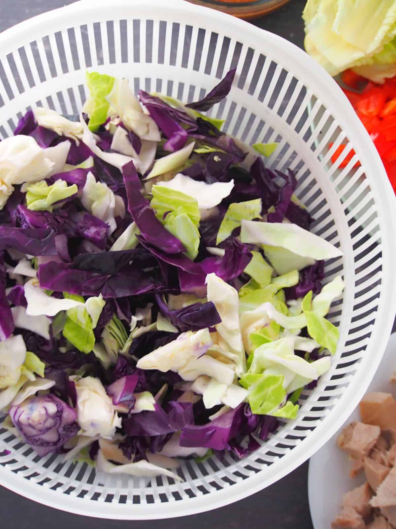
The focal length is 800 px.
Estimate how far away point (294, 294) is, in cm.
44.4
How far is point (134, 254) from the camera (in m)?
0.415
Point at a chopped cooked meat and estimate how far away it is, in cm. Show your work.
Location: (358, 439)
Opposite edges: (339, 447), (380, 430)
Apparent size = √((380 - 339)² + (447 - 430)²) = 44 px
True size ≈ 2.4 cm
Distance = focal length · true size / apparent size = 800 · 2.4 / 44 = 43.6 cm
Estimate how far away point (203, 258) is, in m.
0.431
